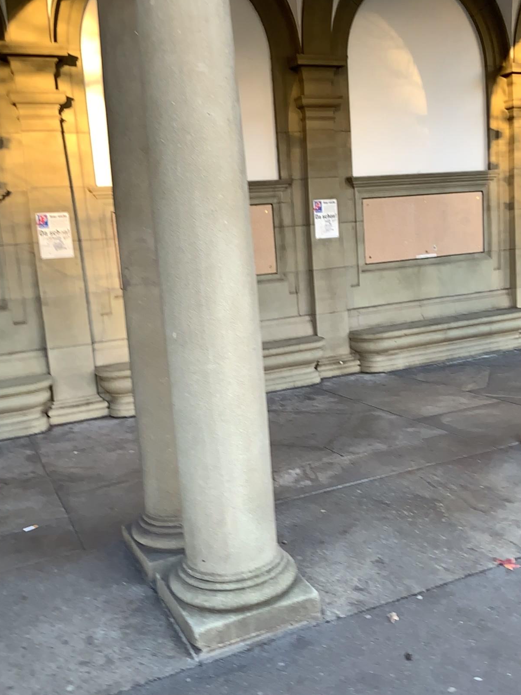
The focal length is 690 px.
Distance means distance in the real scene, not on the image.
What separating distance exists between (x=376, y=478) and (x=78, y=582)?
2.02 meters

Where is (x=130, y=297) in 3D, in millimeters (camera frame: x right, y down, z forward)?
(-650, -251, 3423)

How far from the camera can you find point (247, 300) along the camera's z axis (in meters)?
2.82

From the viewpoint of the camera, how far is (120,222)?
3.36 meters

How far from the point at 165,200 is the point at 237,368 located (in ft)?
2.40

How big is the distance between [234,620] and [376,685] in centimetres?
63

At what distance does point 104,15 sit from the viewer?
10.5ft

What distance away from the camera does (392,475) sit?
4547 millimetres

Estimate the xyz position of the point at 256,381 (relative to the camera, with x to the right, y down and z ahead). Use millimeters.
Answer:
(-17, 144, 2918)

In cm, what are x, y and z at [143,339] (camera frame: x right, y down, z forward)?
(-57, -4, 336)

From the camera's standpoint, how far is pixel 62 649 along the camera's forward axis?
2857 mm

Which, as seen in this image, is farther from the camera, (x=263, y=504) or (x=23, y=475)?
(x=23, y=475)

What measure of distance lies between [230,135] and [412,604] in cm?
213

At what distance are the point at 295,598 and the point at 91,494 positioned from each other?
2044mm

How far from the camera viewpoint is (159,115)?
2.63 m

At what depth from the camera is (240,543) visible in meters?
2.90

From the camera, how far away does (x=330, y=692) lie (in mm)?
2484

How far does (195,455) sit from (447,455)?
99.8 inches

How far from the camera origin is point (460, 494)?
163 inches
